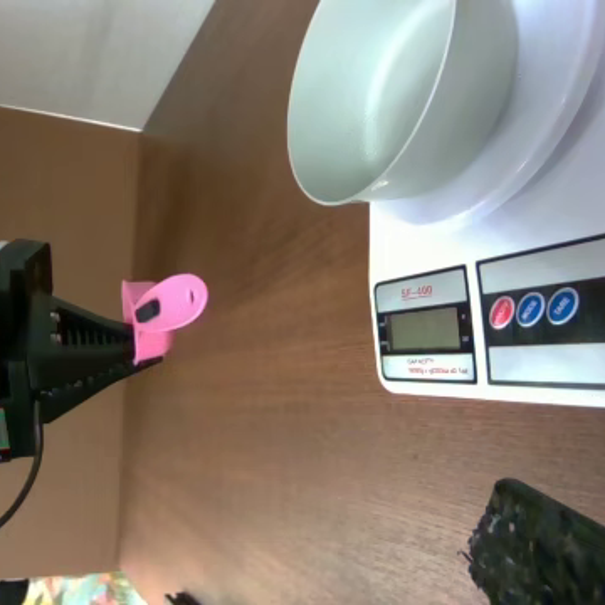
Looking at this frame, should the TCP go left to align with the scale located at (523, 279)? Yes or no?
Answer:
no
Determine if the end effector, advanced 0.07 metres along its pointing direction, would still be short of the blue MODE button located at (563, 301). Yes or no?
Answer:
yes
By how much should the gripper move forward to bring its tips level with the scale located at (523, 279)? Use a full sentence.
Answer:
Only counting the approach direction, the scale located at (523, 279) is forward of the fingertip plane by 5.4 inches.
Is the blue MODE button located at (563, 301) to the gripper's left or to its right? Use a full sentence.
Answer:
From the hand's current position, the blue MODE button located at (563, 301) is to the right.
